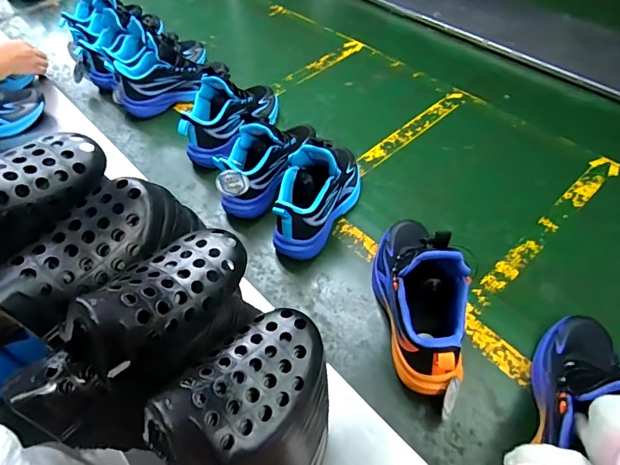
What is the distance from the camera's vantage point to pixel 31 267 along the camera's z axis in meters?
0.34

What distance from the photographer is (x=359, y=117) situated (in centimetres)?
89.5

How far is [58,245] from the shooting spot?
1.184ft

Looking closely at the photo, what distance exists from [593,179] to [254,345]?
0.71 metres

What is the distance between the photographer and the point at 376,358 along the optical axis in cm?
55.4

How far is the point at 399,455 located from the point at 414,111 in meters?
0.67

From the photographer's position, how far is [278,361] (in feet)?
1.08

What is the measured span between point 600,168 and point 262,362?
0.75 metres

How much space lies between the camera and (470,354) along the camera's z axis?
55.7 centimetres

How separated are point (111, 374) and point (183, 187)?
52.4cm

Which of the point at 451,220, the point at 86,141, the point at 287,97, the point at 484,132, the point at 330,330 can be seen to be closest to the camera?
the point at 86,141

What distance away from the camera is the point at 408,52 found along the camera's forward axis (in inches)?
42.77

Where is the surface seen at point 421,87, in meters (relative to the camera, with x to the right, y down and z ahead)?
(0.251, -0.324, 0.956)

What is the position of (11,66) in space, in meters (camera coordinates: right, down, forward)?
(-0.632, -0.351, 0.905)

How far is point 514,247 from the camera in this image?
66.3 centimetres

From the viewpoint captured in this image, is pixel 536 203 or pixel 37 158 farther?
pixel 536 203

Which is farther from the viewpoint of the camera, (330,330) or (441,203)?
(441,203)

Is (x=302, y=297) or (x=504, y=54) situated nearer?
(x=302, y=297)

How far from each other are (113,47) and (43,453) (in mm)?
808

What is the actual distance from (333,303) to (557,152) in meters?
0.54

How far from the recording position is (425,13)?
45.92 inches

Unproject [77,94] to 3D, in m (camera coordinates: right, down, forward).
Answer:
(-0.547, -0.324, 1.007)

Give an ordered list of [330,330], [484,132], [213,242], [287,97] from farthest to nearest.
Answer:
[287,97] > [484,132] > [330,330] > [213,242]
